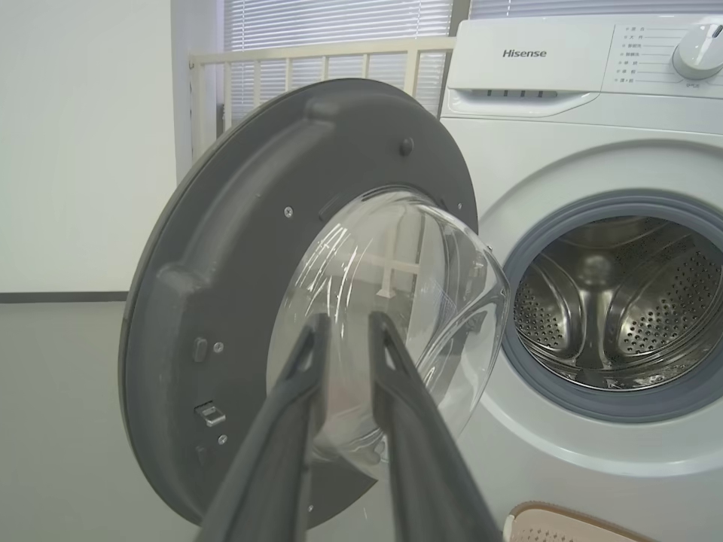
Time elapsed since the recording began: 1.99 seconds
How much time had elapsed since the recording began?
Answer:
The elapsed time was 1.99 seconds.
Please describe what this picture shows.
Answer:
The picture shows a front-loading washing machine with its round door wide open, viewed from behind a pair of dark gripper fingers, with a railing and window blinds in the background.
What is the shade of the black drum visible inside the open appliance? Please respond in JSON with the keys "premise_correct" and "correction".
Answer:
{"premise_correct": false, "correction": "The drum is not black; it is silver-coloured metal."}
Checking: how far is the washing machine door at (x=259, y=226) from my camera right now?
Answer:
Roughly 247 millimeters from the viewpoint.
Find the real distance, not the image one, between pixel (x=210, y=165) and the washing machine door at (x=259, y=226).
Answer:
Best guess: 49 millimeters.
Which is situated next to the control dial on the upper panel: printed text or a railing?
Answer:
Printed text is situated next to the control dial.
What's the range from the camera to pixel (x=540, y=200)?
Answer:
About 546 millimeters.
